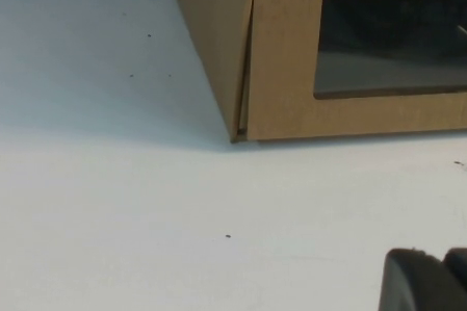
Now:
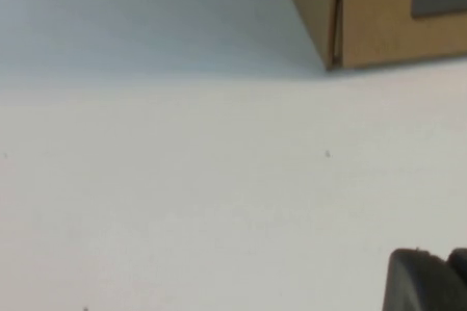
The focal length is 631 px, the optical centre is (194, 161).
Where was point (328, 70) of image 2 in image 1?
[232, 142]
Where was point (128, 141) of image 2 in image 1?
[17, 206]
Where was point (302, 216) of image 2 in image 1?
[196, 302]
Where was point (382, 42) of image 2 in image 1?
[285, 118]
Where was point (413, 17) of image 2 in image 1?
[315, 97]
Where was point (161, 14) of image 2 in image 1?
[66, 65]
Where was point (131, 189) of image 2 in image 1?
[15, 262]
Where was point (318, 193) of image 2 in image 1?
[215, 277]
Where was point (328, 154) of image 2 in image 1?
[227, 233]
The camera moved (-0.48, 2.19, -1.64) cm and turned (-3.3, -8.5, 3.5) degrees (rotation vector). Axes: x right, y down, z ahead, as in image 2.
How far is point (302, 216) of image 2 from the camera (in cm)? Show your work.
Match in image 1: (196, 302)
Lens distortion: small
Without the rotation = (196, 302) rotated by (3.3, 8.5, -3.5) degrees = (297, 263)
Disparity in y = 263 - 216 = 47 px
Pixels from centre = 263 - 161 = 102 px
Depth = (focal length × move down - pixels from centre × move ahead) / disparity = (631 × 2.19 - 102 × (-1.64)) / 47 = (1381.89 - (-167.28)) / 47 = 1549.17 / 47 = 33.0 cm
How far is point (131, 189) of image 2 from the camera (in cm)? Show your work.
Match in image 1: (15, 262)
Lens distortion: small
Without the rotation = (15, 262) rotated by (3.3, 8.5, -3.5) degrees = (119, 230)
Disparity in y = 230 - 189 = 41 px
Pixels from centre = 230 - 161 = 69 px
Depth = (focal length × move down - pixels from centre × move ahead) / disparity = (631 × 2.19 - 69 × (-1.64)) / 41 = (1381.89 - (-113.16)) / 41 = 1495.05 / 41 = 36.5 cm
